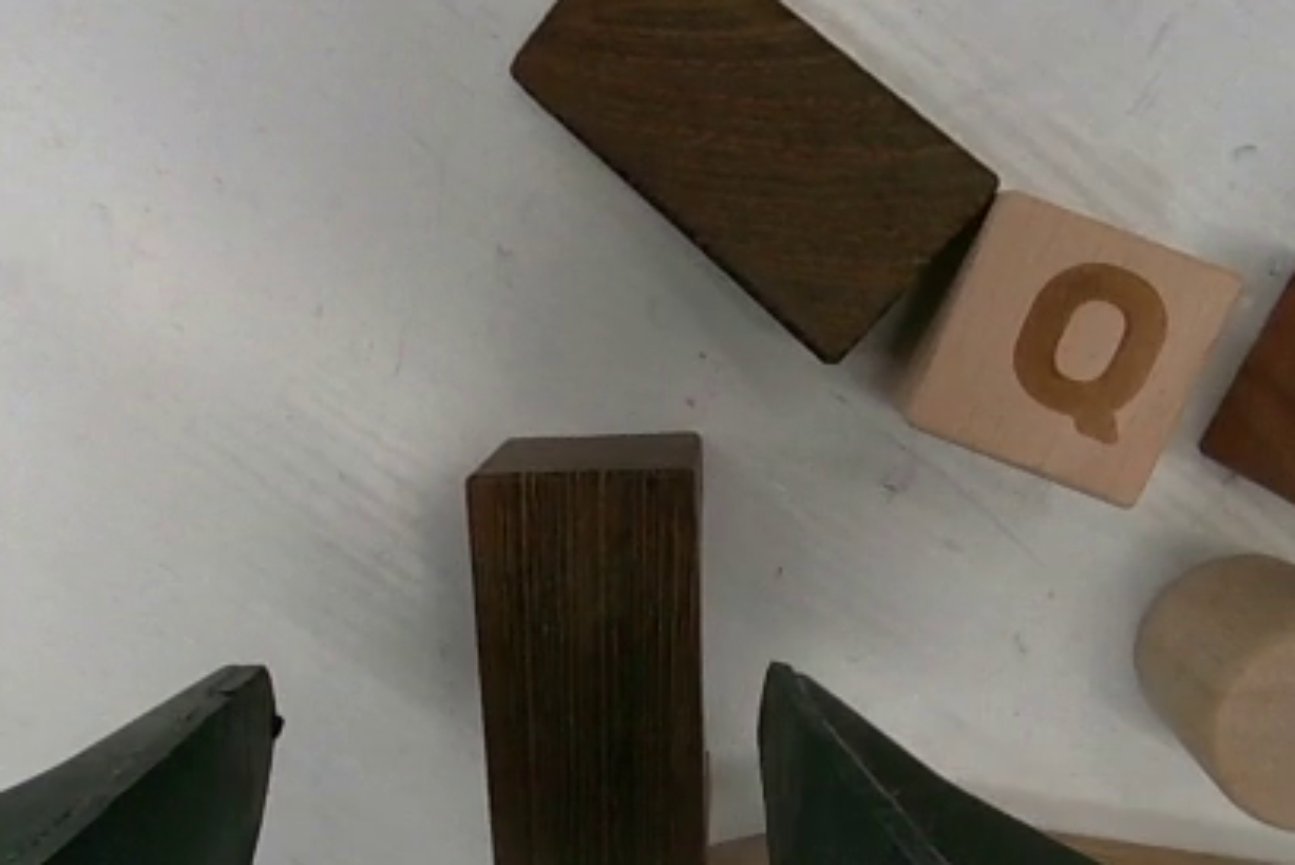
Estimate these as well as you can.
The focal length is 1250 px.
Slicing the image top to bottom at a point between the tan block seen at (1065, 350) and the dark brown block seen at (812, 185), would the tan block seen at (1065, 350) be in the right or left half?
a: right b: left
a
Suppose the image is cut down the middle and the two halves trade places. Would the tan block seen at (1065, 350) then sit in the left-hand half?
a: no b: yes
b
